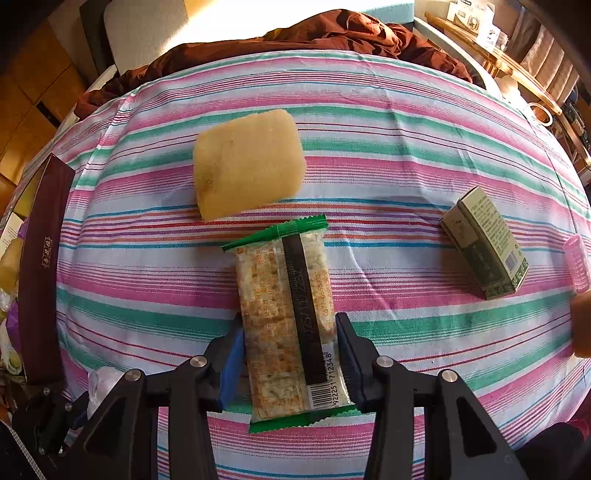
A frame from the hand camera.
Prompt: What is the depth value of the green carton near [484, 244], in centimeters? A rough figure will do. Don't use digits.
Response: ten centimetres

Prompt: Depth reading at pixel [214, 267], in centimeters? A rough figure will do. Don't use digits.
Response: thirteen centimetres

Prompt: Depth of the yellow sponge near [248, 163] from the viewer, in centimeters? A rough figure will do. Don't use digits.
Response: twelve centimetres

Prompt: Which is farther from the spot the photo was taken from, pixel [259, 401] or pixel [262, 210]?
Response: pixel [262, 210]

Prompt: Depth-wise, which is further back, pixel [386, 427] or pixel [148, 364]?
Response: pixel [148, 364]

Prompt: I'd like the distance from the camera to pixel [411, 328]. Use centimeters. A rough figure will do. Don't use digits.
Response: twelve centimetres

